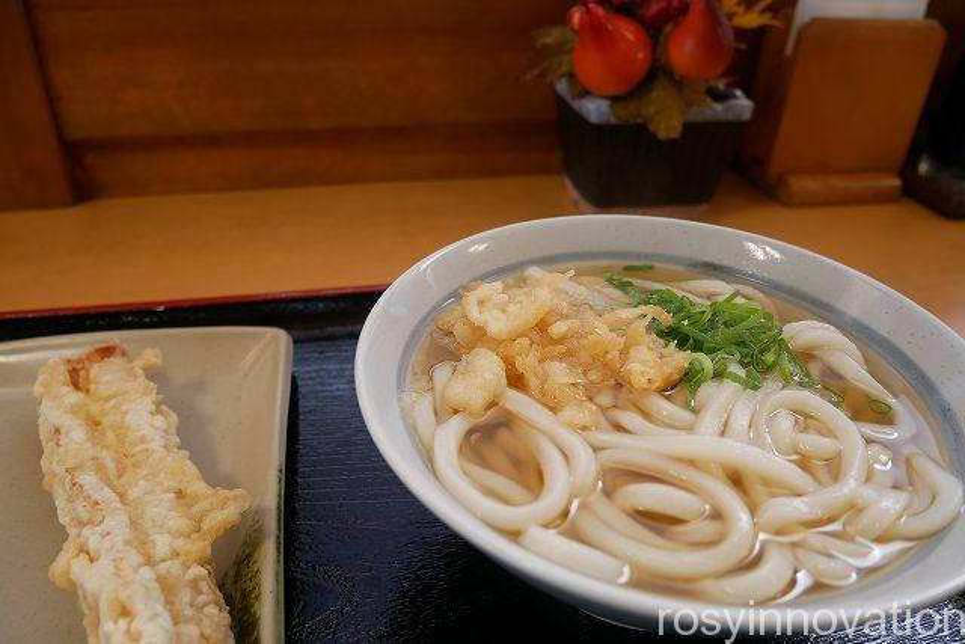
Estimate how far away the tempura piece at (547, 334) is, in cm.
28.4
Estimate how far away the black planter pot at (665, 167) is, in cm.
49.3
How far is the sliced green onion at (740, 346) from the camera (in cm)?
29.1
